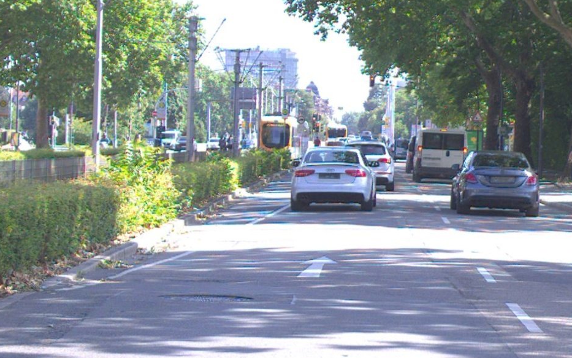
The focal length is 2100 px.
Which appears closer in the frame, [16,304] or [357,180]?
[16,304]

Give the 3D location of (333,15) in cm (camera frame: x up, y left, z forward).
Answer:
(604, -179, 7842)

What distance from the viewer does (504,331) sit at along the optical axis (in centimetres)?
1611

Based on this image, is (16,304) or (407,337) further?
(16,304)

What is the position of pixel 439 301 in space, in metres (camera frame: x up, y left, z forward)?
(-1.09, -1.38, 18.82)

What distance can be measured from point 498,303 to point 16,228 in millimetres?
4443

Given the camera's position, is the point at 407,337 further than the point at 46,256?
No

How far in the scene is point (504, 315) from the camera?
17.5 m

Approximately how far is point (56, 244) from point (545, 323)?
22.6ft

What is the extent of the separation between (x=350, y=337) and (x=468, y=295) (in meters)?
4.38

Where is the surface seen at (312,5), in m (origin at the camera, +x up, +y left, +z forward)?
(6.43, -1.00, 78.33)

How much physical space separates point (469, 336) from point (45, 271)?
635cm

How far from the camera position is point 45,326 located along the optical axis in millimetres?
15583

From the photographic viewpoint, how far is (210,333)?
15387 mm

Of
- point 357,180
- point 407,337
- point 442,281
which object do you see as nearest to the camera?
point 407,337

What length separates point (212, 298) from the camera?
720 inches

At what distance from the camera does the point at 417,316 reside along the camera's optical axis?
17002 mm

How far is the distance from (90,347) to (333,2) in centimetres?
6576

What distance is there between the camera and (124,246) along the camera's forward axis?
2667cm

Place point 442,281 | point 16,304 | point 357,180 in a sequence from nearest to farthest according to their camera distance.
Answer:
point 16,304
point 442,281
point 357,180

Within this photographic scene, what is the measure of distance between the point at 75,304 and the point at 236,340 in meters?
2.75

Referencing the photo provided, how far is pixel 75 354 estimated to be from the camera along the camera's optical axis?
1389 cm

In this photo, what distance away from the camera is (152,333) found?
15.3 metres
